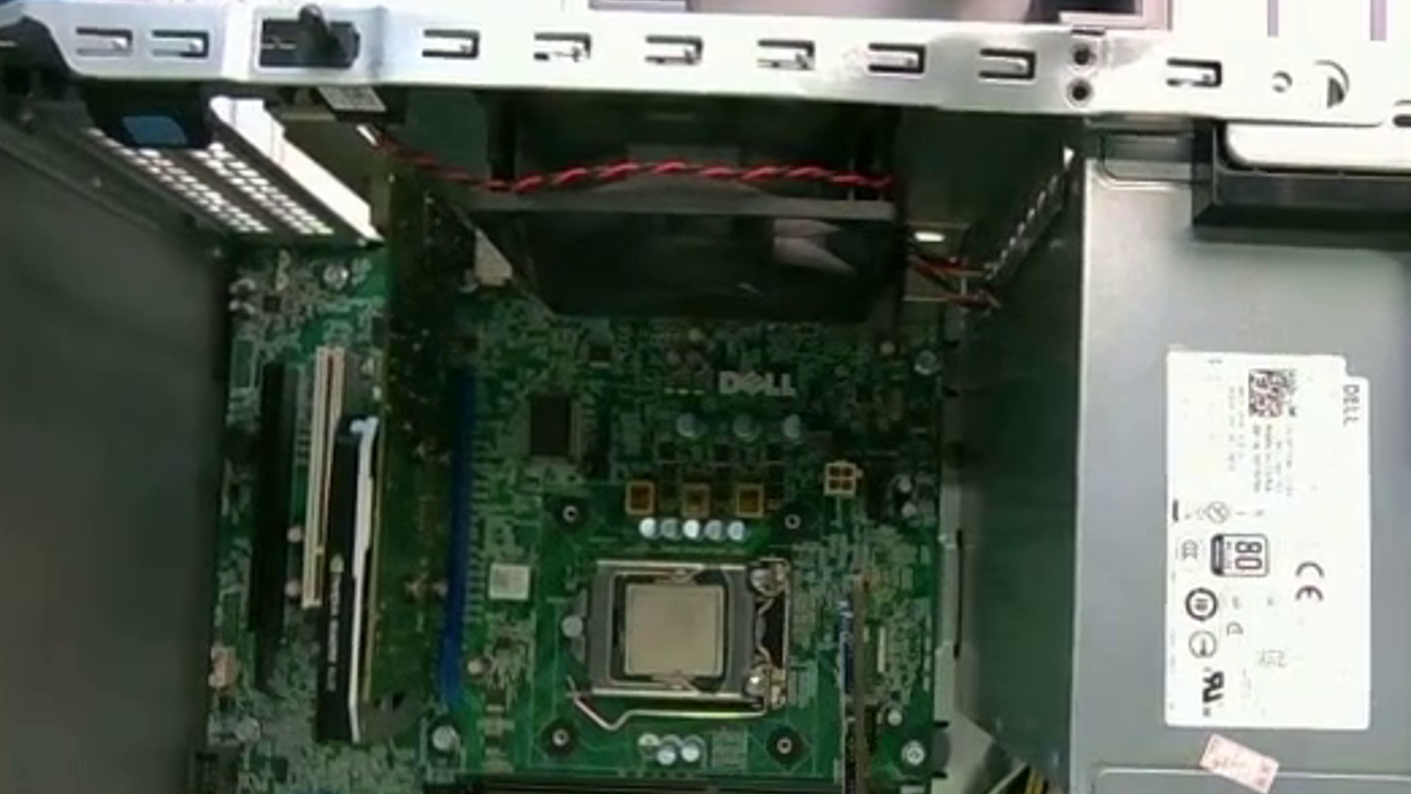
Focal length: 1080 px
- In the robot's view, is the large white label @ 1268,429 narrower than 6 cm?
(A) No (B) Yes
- B
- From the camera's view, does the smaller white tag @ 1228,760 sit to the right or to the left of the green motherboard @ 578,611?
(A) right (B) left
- A
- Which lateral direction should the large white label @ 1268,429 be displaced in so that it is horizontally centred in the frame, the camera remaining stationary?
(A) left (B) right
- A
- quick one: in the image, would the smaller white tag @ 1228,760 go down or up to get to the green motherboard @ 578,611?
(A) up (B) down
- A
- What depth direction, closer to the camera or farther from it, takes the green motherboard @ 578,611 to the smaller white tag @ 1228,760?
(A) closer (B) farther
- A
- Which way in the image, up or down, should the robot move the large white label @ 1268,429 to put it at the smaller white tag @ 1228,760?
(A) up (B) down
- B
